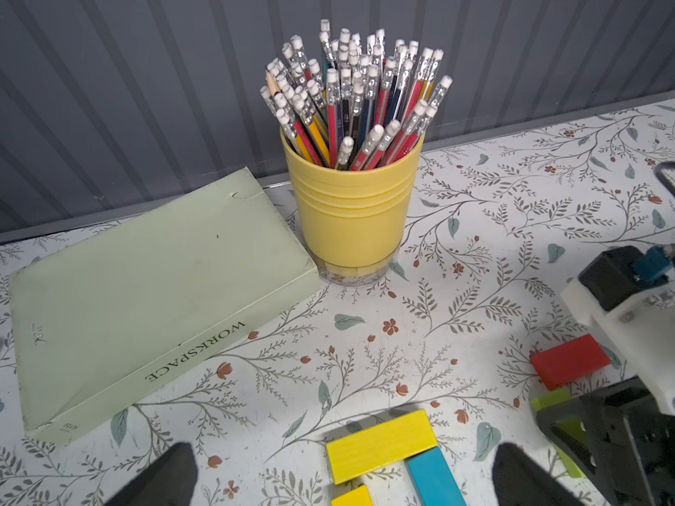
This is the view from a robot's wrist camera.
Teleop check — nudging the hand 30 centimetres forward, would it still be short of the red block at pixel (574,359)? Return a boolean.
False
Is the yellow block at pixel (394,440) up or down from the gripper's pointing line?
Down.
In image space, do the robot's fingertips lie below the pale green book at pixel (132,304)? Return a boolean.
True.
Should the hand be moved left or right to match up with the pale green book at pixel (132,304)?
Left.
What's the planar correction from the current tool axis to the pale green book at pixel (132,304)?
Left: 20.3 centimetres / down: 7.1 centimetres.
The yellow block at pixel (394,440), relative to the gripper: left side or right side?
Right.
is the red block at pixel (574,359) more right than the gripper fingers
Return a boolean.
True
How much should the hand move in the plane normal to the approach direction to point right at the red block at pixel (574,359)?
Right: 21.5 centimetres / down: 10.5 centimetres.
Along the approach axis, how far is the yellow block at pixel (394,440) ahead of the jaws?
11.4 centimetres.
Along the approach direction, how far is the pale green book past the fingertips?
19.9 centimetres.
